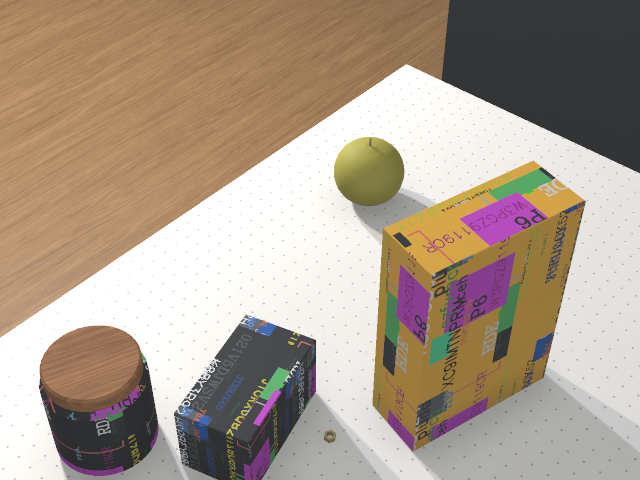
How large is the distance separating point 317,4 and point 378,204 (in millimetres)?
1726

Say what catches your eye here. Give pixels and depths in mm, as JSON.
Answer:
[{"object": "box", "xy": [471, 300], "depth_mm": 778}]

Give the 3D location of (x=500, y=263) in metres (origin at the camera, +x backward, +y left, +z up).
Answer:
(-0.770, -0.137, -0.018)

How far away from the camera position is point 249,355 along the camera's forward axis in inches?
33.79

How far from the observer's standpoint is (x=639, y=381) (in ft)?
3.054

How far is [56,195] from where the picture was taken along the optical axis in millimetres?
2135

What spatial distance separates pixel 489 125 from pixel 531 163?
1.331 feet

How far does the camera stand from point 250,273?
1.032 metres

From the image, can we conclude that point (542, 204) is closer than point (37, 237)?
Yes

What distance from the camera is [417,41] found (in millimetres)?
2577

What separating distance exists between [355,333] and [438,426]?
0.462 ft

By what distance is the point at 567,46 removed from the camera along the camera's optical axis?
4.120 feet

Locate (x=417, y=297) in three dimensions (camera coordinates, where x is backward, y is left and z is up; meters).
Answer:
(-0.758, -0.073, -0.043)

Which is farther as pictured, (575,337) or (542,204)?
(575,337)

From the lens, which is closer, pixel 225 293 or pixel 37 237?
pixel 225 293

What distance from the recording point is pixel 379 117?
4.029ft

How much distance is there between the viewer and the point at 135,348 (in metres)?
0.825

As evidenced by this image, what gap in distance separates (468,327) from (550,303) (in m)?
0.095
